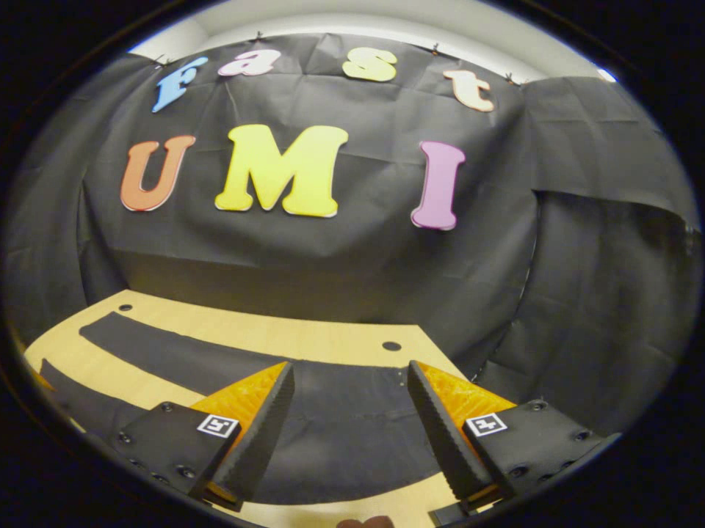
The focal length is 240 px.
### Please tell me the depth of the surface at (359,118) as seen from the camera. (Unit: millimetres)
Roughly 605 mm.

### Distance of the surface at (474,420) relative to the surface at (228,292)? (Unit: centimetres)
Roughly 73.4 cm.

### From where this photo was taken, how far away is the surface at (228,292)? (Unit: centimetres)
Roughly 65.3 cm.

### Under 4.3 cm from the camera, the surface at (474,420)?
No.

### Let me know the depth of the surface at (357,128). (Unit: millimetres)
Roughly 610 mm.

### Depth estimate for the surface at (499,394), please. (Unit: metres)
Roughly 0.716 m.

